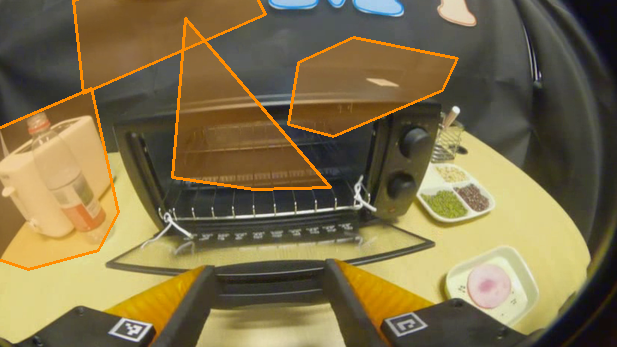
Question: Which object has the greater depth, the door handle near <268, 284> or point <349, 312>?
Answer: the door handle near <268, 284>

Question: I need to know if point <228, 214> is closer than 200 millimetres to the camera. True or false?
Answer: false

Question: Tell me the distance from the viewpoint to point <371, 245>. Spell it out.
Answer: two hundred ninety-four millimetres

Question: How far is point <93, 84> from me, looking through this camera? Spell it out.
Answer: three hundred ninety-one millimetres

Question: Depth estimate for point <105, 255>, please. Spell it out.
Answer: two hundred forty-three millimetres

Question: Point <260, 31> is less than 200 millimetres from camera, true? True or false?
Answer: false

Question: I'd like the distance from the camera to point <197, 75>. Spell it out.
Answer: four hundred sixty-six millimetres

